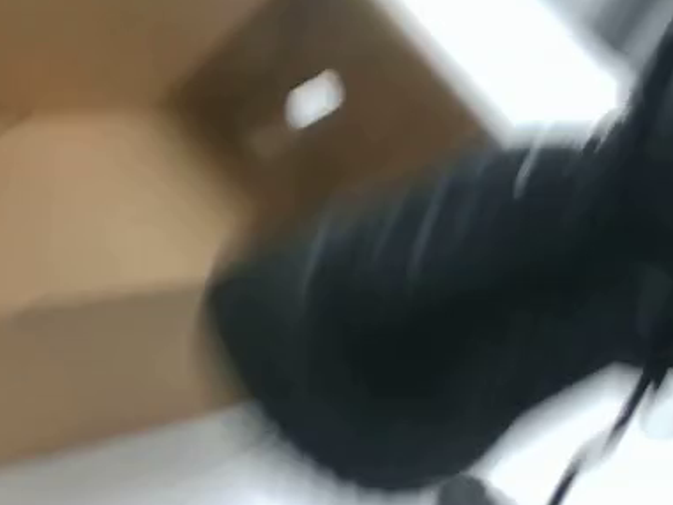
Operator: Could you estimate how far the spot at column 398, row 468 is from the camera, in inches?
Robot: 10.2 in.
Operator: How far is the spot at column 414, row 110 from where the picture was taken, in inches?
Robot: 22.8 in.
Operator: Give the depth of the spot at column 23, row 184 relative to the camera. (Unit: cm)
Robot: 55.9 cm.
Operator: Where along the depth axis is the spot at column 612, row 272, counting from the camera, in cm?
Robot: 27.2 cm.
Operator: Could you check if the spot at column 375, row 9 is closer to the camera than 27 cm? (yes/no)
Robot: No.
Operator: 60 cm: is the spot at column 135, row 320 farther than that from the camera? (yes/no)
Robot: No.
